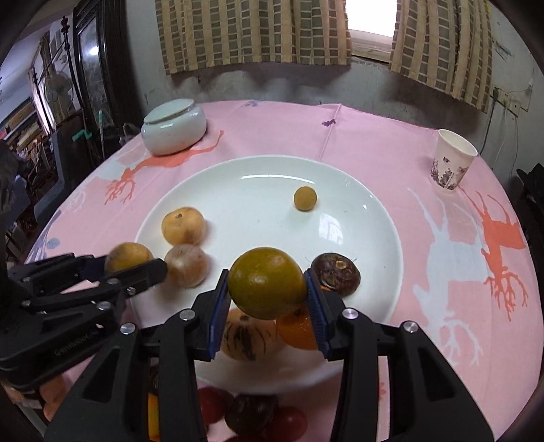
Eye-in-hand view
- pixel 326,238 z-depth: 206 mm.
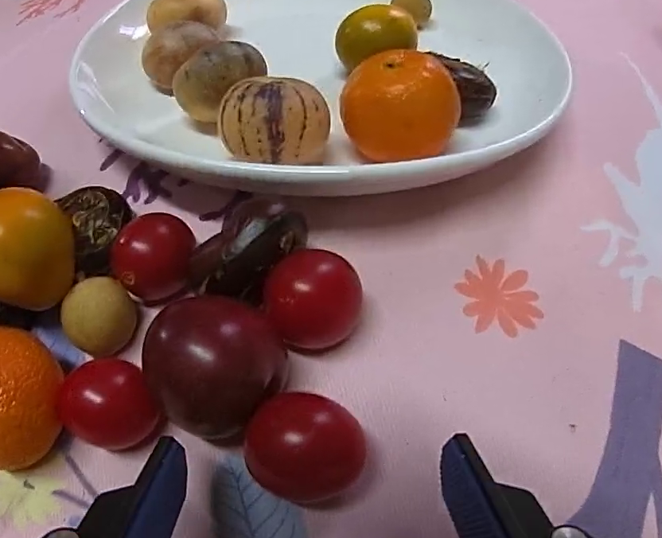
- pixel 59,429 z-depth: 128 mm.
